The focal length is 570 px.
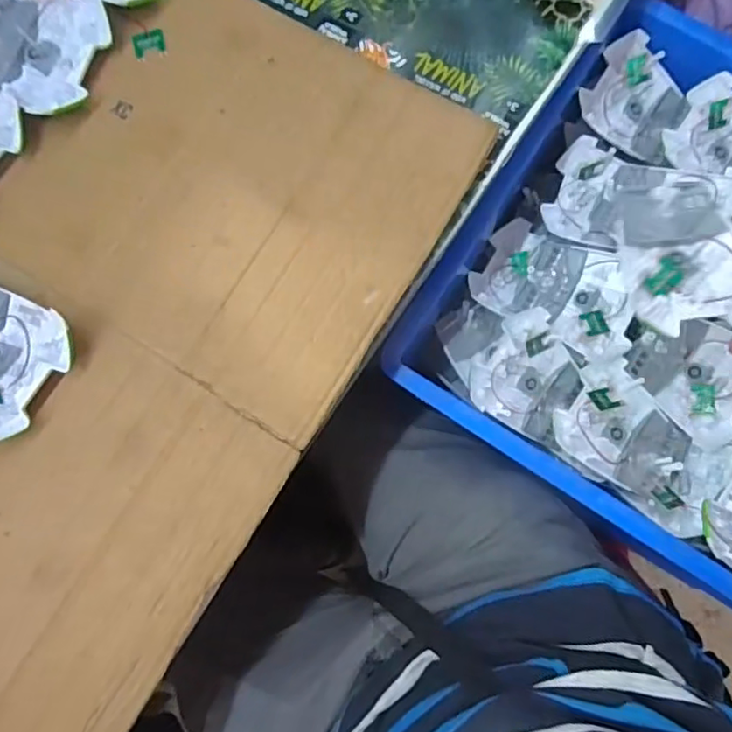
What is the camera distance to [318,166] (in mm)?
422

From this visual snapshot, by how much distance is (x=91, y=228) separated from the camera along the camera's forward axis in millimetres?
432

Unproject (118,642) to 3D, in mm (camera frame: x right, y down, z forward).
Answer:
(-159, 180, 398)

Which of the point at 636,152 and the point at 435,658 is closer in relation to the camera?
the point at 435,658

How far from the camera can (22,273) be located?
1.428 feet

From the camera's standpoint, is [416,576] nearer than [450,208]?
No

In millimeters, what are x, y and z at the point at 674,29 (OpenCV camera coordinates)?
(271, -296, 469)

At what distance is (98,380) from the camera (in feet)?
1.375

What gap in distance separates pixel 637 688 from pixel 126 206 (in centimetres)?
47.5

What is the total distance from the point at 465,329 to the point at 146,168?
293mm

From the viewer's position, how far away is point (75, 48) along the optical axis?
1.467 ft

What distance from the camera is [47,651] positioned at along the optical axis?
40.2cm

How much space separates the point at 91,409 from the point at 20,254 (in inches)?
4.97

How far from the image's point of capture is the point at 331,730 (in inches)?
18.42

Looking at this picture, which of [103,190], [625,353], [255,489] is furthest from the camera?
[625,353]

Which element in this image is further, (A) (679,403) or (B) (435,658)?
(A) (679,403)

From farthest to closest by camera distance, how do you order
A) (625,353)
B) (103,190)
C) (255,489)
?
(625,353) → (103,190) → (255,489)

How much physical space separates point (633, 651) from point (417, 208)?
0.363 m

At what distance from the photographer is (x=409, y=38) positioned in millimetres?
432

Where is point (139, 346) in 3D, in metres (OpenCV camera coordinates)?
(-0.157, -0.014, 0.420)

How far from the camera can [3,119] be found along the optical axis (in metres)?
0.440

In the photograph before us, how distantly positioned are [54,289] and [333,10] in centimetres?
29.6

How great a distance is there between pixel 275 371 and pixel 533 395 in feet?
0.743
